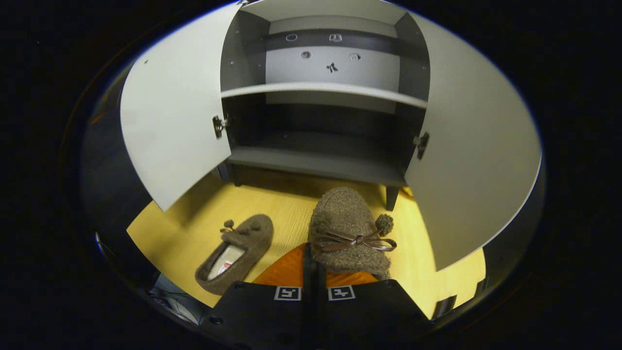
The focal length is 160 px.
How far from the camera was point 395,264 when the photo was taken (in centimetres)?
23.7

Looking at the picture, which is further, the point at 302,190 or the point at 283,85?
the point at 302,190

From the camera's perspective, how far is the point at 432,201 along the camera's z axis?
0.579 ft

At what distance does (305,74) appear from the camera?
44.0cm

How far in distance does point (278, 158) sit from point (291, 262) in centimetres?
31.2

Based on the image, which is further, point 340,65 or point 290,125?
point 290,125

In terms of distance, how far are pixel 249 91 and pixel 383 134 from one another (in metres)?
0.472

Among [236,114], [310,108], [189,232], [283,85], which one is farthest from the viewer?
[310,108]

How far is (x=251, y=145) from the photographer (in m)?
0.443

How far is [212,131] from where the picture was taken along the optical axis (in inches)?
11.89

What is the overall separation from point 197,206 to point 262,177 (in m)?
0.249

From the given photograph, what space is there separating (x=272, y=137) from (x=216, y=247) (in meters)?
0.414

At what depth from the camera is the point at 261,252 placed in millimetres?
255

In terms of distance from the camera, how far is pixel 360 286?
64 millimetres

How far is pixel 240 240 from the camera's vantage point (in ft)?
0.768

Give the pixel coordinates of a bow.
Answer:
(358, 240)

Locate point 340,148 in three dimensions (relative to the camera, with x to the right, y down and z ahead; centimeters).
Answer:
(8.1, -10.3, 43.6)

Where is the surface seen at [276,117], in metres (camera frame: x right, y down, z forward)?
(-0.147, -0.285, 0.571)

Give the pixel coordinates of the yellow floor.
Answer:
[184,228]
